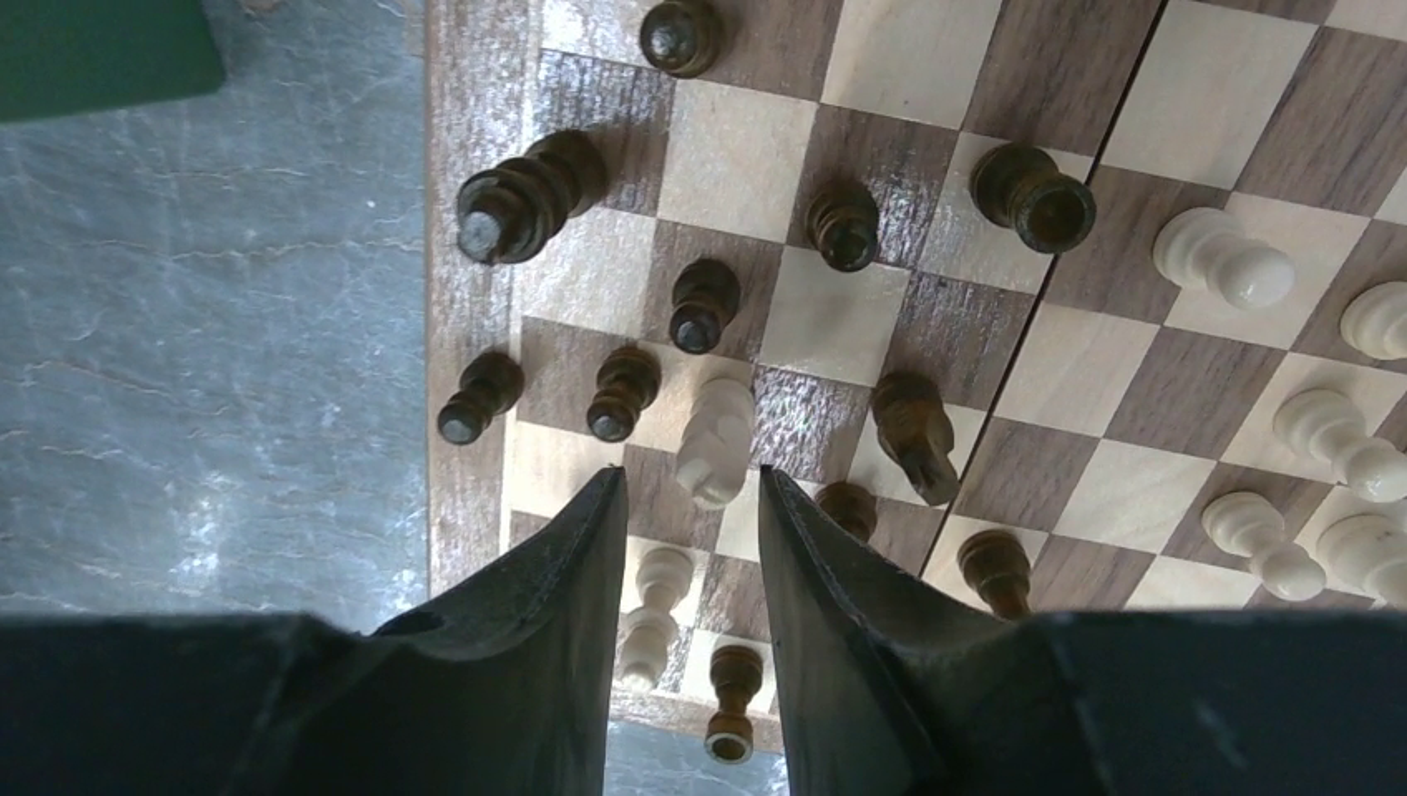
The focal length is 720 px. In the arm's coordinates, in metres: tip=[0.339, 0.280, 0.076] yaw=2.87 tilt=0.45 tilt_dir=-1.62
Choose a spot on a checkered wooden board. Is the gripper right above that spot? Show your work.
Checkered wooden board: pixel (1115, 385)
Going straight down, the gripper lands at: (691, 480)
Offset right in the image ≈ 0.098 m
Offset up in the image ≈ 0.010 m
Image right, in the arm's axes = (cos(yaw), sin(yaw)) = (cos(2.87), sin(2.87)) = (-0.963, 0.268)
Image up, in the arm's axes = (-sin(yaw), cos(yaw)) = (-0.268, -0.963)
Move = offset right · image right + offset up · image up = 0.098 · (-0.963, 0.268) + 0.010 · (-0.268, -0.963) = (-0.097, 0.017) m
Target = tip + move = (0.339, 0.280) + (-0.097, 0.017) = (0.242, 0.297) m
Distance to move = √((-0.097)² + 0.017²) = 0.098 m
Lined up (within 0.02 m)? 0.098 ≥ 0.02, so no
